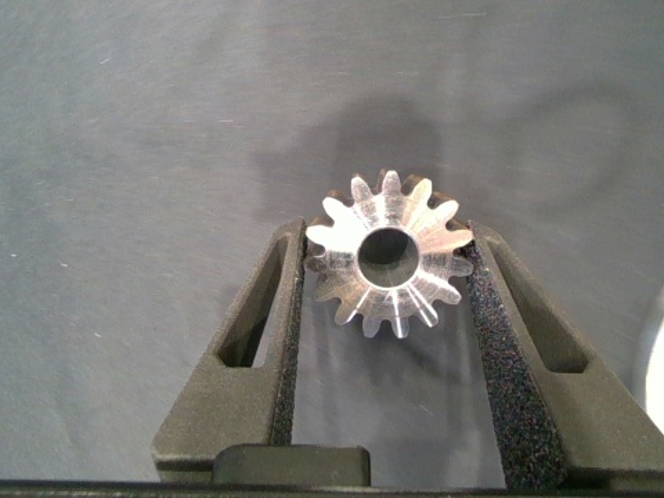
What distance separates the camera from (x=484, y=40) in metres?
0.14

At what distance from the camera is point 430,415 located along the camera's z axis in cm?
16.9

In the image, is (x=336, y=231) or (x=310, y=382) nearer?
(x=336, y=231)

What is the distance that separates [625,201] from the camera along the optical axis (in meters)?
0.15

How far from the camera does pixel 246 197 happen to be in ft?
0.51

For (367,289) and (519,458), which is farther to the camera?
(367,289)

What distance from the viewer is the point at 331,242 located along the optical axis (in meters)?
0.12

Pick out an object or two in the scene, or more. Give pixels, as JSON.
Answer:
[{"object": "larger gear", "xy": [386, 259]}]

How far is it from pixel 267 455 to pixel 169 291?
11.4 cm

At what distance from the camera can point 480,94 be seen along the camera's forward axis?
145 mm

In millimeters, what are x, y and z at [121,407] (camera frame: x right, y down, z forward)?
(-80, 61, 173)

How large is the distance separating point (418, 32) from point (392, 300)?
87mm

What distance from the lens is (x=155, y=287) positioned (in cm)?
16.3

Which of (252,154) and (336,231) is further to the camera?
(252,154)

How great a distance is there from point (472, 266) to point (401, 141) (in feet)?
0.18

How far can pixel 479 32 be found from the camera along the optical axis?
0.14m

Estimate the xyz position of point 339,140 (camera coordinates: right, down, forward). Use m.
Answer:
(0.003, -0.036, 0.150)

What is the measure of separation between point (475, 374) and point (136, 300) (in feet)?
0.42
